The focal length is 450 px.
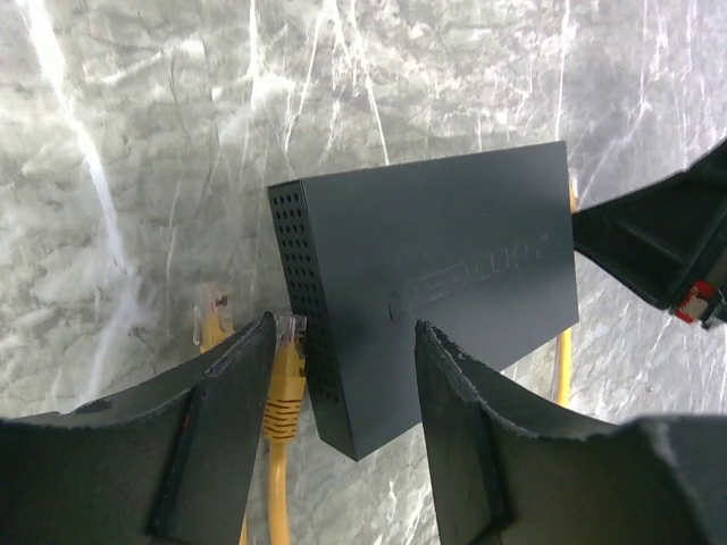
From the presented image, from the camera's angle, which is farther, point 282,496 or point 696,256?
point 696,256

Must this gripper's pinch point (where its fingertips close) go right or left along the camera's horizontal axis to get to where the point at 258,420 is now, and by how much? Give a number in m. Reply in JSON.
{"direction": "left", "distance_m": 0.024}

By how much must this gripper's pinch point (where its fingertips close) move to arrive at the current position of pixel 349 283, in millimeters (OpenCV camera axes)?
(2, -15, 0)

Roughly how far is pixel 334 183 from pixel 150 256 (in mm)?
61

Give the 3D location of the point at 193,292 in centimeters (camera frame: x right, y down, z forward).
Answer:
(-5.4, 0.5, 14.3)

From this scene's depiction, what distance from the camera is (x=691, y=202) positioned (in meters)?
0.204

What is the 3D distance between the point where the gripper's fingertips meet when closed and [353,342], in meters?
0.007

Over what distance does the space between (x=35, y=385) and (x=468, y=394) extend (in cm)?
11.4

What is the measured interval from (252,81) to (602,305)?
11.06 inches

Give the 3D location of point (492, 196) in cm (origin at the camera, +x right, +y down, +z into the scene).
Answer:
(5.7, -3.4, 19.3)

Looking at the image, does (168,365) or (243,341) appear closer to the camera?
(243,341)

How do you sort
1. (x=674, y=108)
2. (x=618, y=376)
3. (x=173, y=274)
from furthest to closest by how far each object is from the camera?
1. (x=674, y=108)
2. (x=618, y=376)
3. (x=173, y=274)

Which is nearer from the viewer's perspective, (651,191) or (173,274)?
(173,274)

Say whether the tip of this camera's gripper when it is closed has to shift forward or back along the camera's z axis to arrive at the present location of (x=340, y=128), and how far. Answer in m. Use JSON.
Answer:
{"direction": "forward", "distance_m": 0.025}

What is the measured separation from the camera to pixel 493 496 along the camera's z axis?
63 millimetres

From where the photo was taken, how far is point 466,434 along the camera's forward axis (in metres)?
0.078

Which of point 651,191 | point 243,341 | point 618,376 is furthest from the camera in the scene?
point 618,376

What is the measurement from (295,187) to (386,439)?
0.096 m

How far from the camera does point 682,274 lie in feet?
0.649

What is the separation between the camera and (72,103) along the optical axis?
0.121 metres

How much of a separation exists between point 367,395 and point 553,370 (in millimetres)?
173

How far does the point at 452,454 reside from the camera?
89mm

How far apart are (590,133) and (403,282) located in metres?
0.212

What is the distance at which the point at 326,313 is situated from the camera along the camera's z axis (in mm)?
145

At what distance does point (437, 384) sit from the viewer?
0.108 metres

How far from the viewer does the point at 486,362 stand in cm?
19.7

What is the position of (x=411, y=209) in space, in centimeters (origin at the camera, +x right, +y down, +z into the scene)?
(1.8, -2.4, 16.5)
